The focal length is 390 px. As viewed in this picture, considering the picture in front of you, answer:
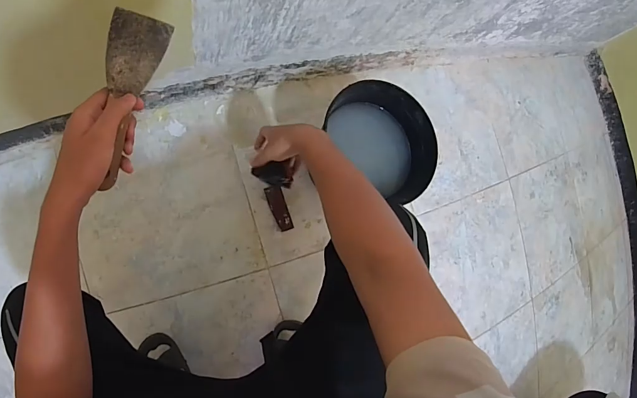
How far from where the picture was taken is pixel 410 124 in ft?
2.469

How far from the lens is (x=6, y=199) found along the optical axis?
0.652 meters

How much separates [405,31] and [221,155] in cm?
49.8

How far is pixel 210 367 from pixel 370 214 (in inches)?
22.67

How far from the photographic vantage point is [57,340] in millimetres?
282

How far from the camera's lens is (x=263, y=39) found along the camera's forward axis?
64.2 cm

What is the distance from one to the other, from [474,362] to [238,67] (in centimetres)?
67.6

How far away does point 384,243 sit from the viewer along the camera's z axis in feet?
1.263

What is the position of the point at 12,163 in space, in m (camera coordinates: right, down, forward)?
(-0.677, -0.082, 0.661)

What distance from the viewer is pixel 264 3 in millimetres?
525

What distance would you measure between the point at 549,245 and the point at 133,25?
1289mm

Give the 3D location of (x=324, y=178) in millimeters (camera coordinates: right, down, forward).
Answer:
(8, -25, 481)

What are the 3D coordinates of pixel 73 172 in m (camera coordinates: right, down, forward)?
(-0.227, -0.026, 0.307)

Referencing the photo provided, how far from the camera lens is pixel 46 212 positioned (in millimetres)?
302

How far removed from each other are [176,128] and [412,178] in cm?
51.2

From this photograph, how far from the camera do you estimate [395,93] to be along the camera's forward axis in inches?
28.49

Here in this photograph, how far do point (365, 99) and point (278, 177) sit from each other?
0.774 feet

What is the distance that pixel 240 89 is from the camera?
0.837 m
